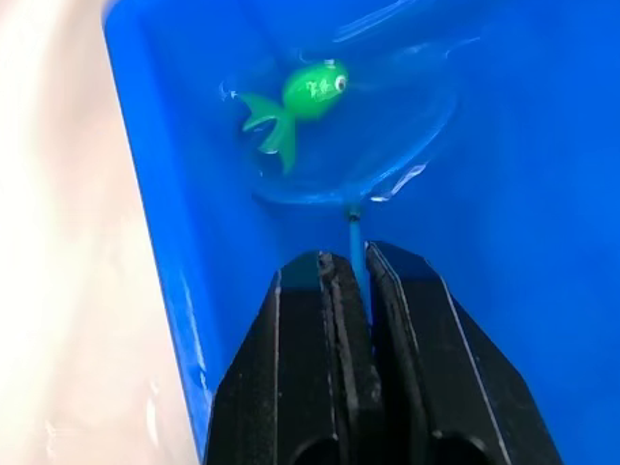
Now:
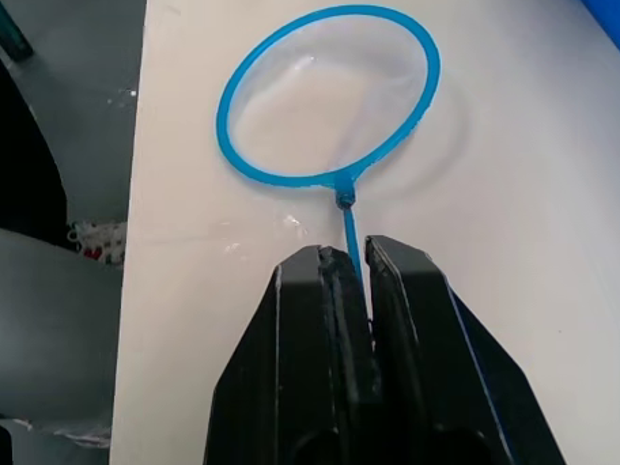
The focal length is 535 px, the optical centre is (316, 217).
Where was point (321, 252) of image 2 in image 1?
on the gripper
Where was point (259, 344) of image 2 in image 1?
on the gripper
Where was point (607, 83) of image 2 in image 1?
hidden
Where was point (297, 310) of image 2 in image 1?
on the gripper
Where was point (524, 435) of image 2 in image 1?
on the gripper
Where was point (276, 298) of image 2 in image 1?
on the gripper
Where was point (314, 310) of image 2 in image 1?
on the gripper
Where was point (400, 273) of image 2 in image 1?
on the gripper
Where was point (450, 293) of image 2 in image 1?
on the gripper
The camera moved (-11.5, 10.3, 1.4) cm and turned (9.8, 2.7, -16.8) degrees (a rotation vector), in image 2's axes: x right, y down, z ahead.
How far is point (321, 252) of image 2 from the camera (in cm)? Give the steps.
Same point in image 1: it moves with the camera, so can't triangulate
Depth ≈ 8.7 cm
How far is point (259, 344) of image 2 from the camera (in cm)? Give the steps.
Same point in image 1: it moves with the camera, so can't triangulate
Depth ≈ 6.6 cm
